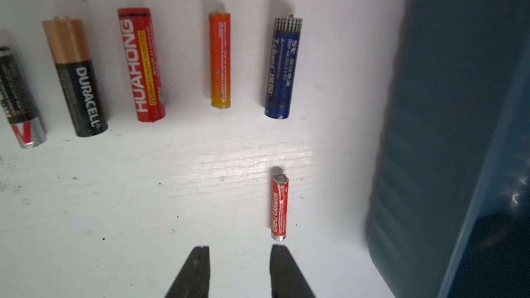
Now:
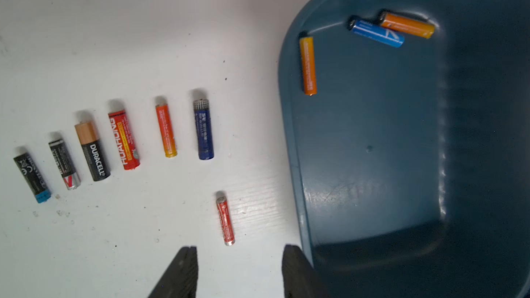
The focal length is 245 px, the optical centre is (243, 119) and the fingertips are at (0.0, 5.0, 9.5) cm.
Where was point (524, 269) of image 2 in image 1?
out of view
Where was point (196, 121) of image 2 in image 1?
[277, 53]
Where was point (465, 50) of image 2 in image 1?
out of view
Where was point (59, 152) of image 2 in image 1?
[5, 74]
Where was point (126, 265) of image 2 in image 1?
[117, 265]
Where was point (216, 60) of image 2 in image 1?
out of view
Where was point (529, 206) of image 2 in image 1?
out of view
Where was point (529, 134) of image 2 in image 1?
out of view
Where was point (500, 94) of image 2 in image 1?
out of view
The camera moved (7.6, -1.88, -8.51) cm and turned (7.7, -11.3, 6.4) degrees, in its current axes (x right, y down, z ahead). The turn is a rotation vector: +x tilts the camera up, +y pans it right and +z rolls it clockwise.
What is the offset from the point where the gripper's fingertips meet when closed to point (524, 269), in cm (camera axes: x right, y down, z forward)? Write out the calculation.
Same point in image 1: out of view, so can't triangulate
Depth by eye: about 17.7 cm
Right of the camera: about 20.4 cm
Down from the camera: about 10.2 cm
Offset = (right, down, depth) - fingertips = (20.4, 10.2, 17.7) - (0.0, 5.0, 9.5) = (20.4, 5.2, 8.2) cm
Is that point where the fingertips would close? no
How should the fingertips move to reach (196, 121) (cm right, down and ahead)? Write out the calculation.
Same point in image 1: (277, 53)
Lens distortion: small
Without the rotation = (277, 53) rotated by (-7.7, 11.3, -6.4) degrees = (321, 79)
Shift in x = 321 - 196 = 125 px
Pixels from centre = 321 - 243 = 78 px
Depth = (focal length * move right - pixels from centre * move ahead) / shift = (245 * 7.6 - 78 * (-8.51)) / 125 = (1862 - (-663.78)) / 125 = 2525.78 / 125 = 20.2 cm
Right of the camera = (x - centre x) * depth / focal length = (196 - 243) * 20.2 / 245 = -3.9 cm
Down from the camera = (y - centre y) * depth / focal length = (121 - 119) * 20.2 / 245 = 0.2 cm
Offset = (right, down, depth) - fingertips = (-3.9, 0.2, 20.2) - (0.0, 5.0, 9.5) = (-3.9, -4.8, 10.7) cm
Is that point where the fingertips would close? no
